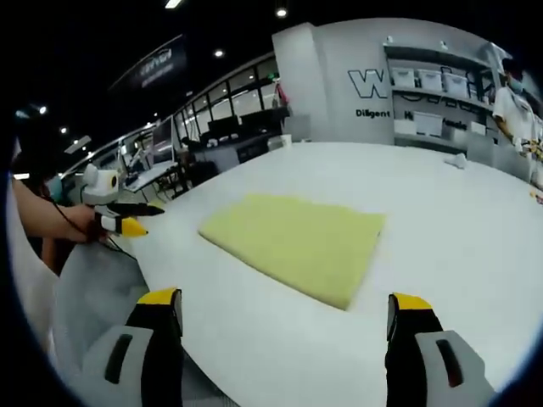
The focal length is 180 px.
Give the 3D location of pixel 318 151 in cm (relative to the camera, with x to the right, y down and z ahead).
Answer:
(19.7, -32.7, 91.5)

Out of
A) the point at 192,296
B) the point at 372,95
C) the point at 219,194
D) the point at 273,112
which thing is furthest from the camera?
the point at 273,112

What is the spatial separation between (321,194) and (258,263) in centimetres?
26.4

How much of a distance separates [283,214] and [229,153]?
2234mm

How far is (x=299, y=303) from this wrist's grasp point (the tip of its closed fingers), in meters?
0.11

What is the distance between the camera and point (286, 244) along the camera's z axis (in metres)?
0.32

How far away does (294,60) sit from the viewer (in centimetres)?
202.7

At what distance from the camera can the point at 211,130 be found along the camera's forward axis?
2.64 meters

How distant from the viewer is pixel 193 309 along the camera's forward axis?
8.69 inches

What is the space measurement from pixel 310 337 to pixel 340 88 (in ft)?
9.68

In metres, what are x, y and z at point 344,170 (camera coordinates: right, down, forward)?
(0.225, -0.151, 0.606)

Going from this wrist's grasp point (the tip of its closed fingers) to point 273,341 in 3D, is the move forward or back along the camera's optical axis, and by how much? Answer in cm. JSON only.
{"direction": "forward", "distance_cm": 4.3}

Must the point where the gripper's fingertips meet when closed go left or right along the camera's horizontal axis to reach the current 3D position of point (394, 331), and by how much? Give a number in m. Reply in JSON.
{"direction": "right", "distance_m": 0.045}

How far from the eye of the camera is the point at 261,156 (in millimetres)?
1033

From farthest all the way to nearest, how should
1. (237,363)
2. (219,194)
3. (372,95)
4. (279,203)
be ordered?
(372,95), (219,194), (279,203), (237,363)

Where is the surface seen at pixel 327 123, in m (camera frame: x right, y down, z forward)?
(0.680, -1.315, 2.372)

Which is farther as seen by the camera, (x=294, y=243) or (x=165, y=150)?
(x=165, y=150)

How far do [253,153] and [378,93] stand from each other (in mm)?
2074

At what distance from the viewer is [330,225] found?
343mm

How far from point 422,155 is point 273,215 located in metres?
0.83

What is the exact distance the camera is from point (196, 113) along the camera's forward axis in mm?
4776

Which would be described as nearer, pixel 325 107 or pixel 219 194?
pixel 219 194

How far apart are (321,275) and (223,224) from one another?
0.895ft

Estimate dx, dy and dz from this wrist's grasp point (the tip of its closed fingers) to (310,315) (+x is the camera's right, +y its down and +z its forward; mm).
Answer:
(24, 72, 67)

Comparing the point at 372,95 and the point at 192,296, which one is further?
the point at 372,95

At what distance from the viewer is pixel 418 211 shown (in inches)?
12.60

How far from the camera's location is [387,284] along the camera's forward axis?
0.20m
